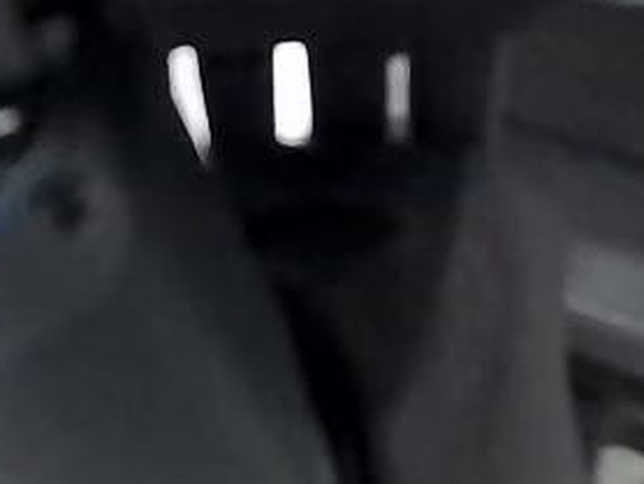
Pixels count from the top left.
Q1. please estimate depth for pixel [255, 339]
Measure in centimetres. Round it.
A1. 8cm

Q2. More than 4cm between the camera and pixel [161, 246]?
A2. yep

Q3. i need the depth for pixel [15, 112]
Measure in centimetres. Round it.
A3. 6cm

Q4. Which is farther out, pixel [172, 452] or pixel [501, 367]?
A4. pixel [501, 367]

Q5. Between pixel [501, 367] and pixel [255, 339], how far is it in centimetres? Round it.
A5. 4cm

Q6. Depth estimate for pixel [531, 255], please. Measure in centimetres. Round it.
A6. 10cm

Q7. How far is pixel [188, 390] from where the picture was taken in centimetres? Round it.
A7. 7cm

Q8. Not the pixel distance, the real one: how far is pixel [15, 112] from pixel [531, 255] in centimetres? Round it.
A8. 7cm

